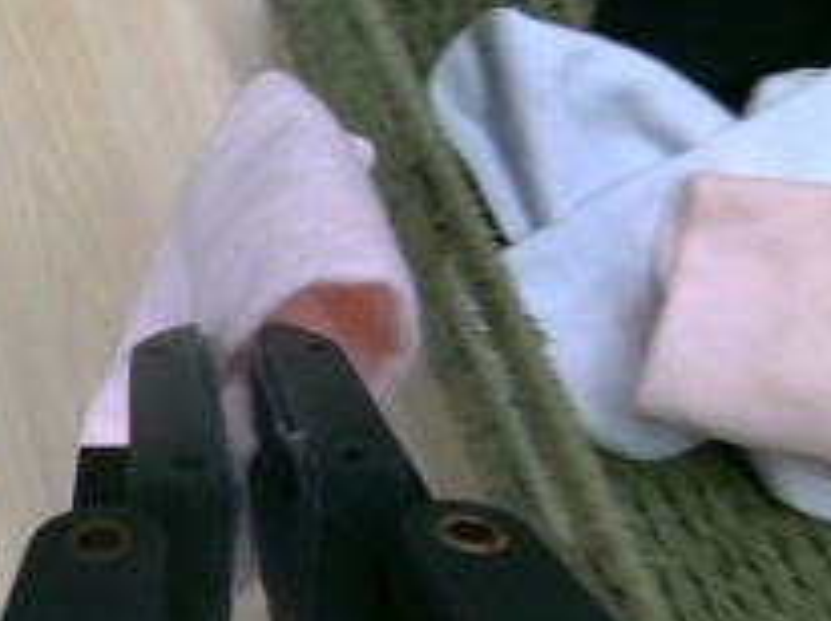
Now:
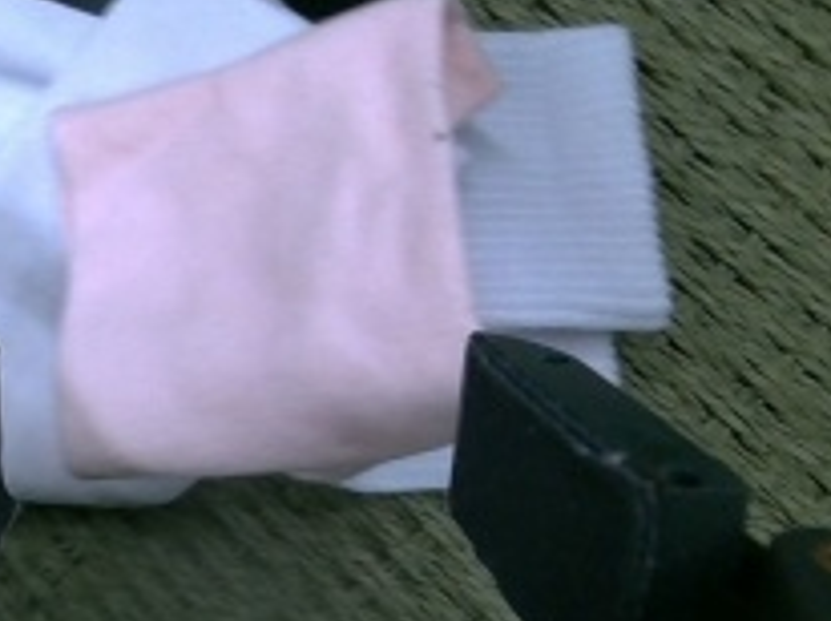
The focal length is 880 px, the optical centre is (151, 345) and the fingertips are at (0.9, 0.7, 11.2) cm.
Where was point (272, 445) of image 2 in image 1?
[820, 439]
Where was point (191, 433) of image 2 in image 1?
[760, 413]
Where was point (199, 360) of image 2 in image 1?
[789, 369]
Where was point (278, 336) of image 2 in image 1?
out of view
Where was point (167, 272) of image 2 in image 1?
[760, 305]
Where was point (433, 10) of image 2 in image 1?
out of view
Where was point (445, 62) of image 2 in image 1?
out of view
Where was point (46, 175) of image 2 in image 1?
[658, 209]
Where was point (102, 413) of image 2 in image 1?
[689, 379]
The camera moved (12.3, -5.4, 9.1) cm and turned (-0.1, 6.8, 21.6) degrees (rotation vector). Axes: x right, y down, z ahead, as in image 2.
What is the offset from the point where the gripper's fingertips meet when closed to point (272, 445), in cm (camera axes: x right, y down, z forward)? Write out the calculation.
Match in image 1: (820, 439)
Lens distortion: small
With the camera's turn undone = (820, 439) rotated by (0.1, -6.8, -21.6) degrees = (659, 215)
Disparity in x = 659 − 272 = 387 px
Pixels from centre = 659 − 151 = 508 px
Depth = (focal length × move right − pixels from centre × move ahead) / disparity = (880 × 12.3 − 508 × 9.1) / 387 = (10824 − 4622.8) / 387 = 6201.2 / 387 = 16.0 cm
Right of the camera = (x − centre x) × depth / focal length = (272 − 151) × 16.0 / 880 = 2.2 cm
Down from the camera = (y − centre y) × depth / focal length = (445 − 345) × 16.0 / 880 = 1.8 cm
Offset = (right, down, depth) − fingertips = (2.2, 1.8, 16.0) − (0.9, 0.7, 11.2) = (1.3, 1.1, 4.8) cm
If I closed now, would that point be between the fingertips? no
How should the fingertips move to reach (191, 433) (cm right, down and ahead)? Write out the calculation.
Match in image 1: (760, 413)
Lens distortion: small
With the camera's turn undone = (760, 413) rotated by (0.1, -6.8, -21.6) degrees = (602, 212)
Disparity in x = 602 − 191 = 411 px
Pixels from centre = 602 − 151 = 451 px
Depth = (focal length × move right − pixels from centre × move ahead) / disparity = (880 × 12.3 − 451 × 9.1) / 411 = (10824 − 4104.1) / 411 = 6719.9 / 411 = 16.4 cm
Right of the camera = (x − centre x) × depth / focal length = (191 − 151) × 16.4 / 880 = 0.7 cm
Down from the camera = (y − centre y) × depth / focal length = (433 − 345) × 16.4 / 880 = 1.6 cm
Offset = (right, down, depth) − fingertips = (0.7, 1.6, 16.4) − (0.9, 0.7, 11.2) = (-0.2, 0.9, 5.2) cm
If I closed now, would that point be between the fingertips? no
